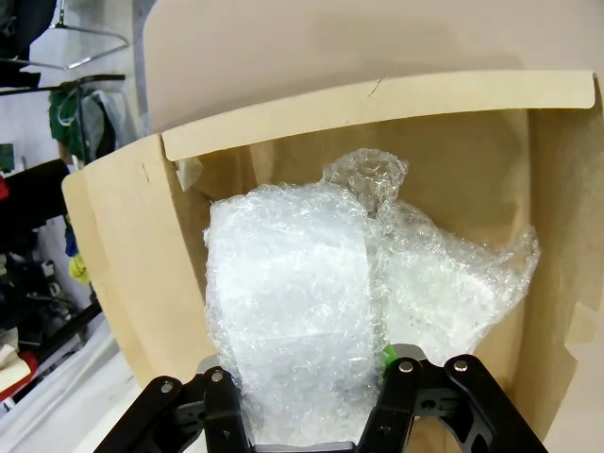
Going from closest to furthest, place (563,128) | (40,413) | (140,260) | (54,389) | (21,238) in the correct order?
(563,128), (140,260), (40,413), (54,389), (21,238)

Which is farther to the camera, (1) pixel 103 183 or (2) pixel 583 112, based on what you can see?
(1) pixel 103 183

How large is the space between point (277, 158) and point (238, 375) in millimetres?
148

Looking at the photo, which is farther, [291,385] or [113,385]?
[113,385]

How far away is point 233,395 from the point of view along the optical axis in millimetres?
91

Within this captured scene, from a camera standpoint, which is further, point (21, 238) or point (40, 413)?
point (21, 238)

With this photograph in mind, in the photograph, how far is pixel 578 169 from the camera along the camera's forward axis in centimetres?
11.9

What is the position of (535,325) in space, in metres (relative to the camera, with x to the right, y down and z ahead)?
(0.152, 0.062, 0.185)

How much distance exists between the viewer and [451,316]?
0.163 meters

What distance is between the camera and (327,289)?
0.101 metres

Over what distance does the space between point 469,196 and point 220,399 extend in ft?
0.578

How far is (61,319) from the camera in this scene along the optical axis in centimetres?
196.4

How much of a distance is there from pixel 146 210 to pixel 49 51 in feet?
6.534

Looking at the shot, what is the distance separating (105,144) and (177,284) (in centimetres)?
123.8

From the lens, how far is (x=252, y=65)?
0.668 feet

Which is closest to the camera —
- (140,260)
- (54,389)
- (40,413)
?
(140,260)

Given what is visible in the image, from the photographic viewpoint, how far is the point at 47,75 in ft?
4.439

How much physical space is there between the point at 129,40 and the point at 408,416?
1.579 metres

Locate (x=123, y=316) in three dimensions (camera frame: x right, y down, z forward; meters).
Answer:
(-0.171, 0.079, 0.284)

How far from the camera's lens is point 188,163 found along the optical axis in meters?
0.144

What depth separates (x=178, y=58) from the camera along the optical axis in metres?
0.215

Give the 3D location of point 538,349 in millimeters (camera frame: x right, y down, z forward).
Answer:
(150, 76, 175)

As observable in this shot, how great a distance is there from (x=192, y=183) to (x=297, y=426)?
109mm
